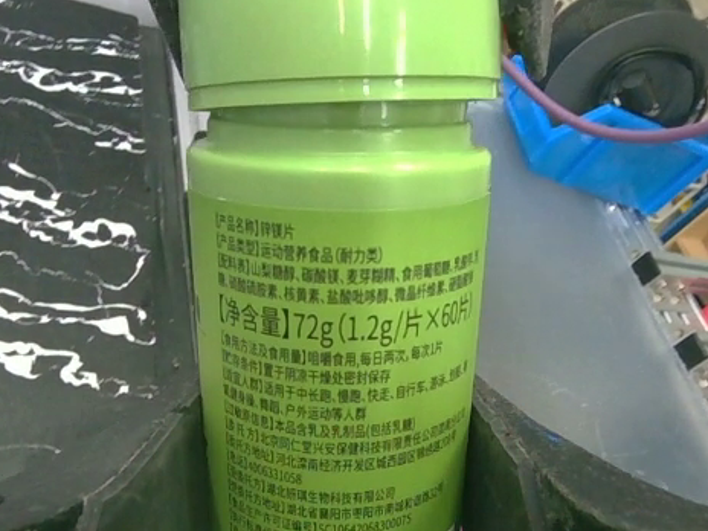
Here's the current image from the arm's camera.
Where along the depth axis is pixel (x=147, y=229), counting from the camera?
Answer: Roughly 479 mm.
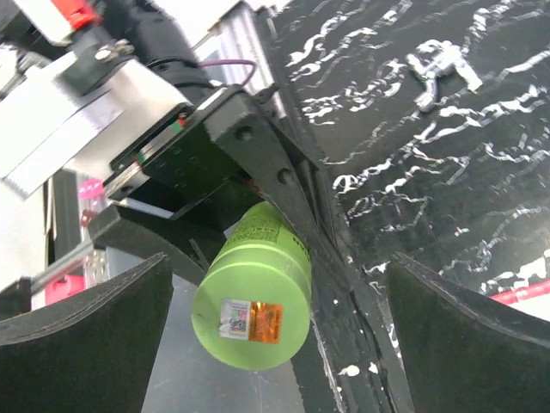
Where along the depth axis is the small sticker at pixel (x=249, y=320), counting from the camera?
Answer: Roughly 151 mm.
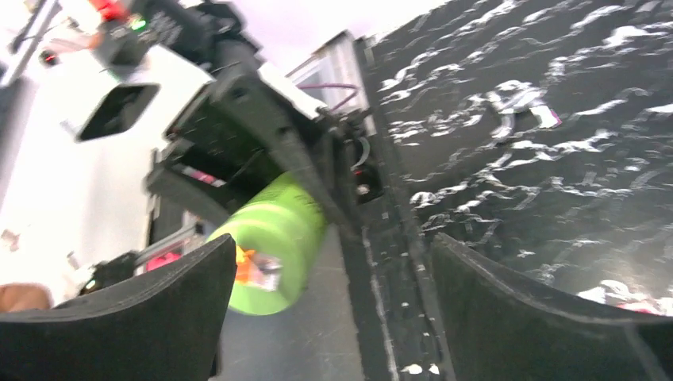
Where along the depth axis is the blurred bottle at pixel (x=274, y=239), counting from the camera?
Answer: Roughly 163 mm.
